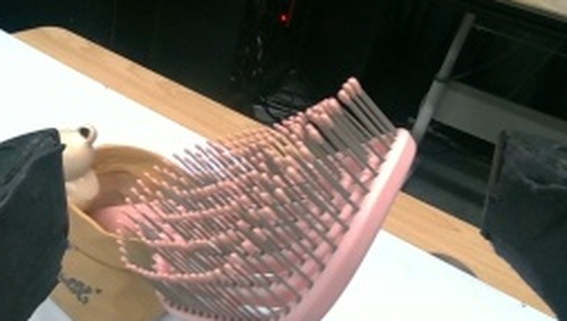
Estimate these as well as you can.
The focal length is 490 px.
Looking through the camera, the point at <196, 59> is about 1586mm away.
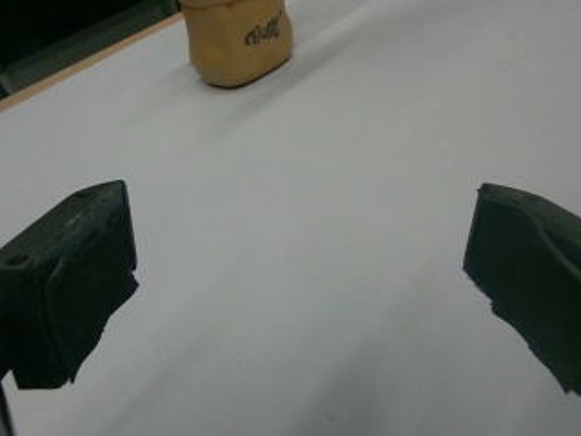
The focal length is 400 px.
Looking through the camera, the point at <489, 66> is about 266mm away.
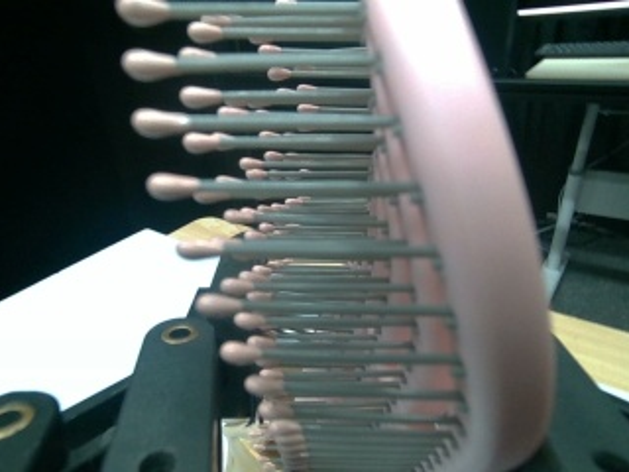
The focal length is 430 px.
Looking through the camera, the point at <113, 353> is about 349mm away.
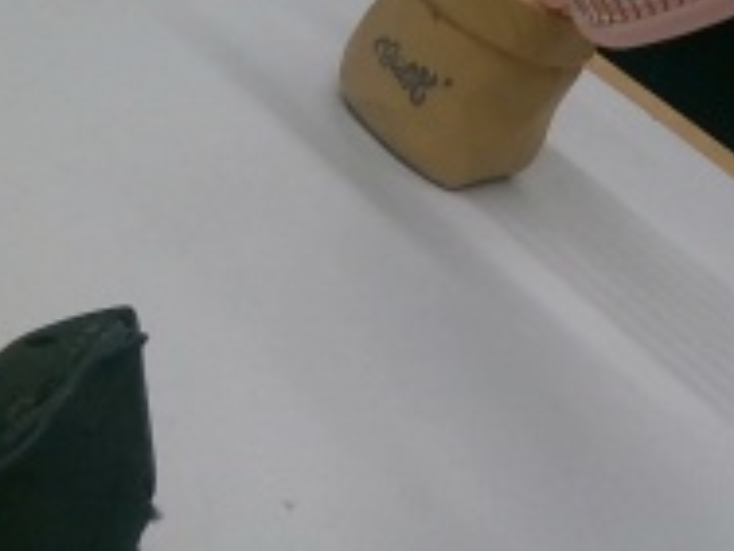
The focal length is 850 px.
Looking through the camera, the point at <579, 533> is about 211mm away.
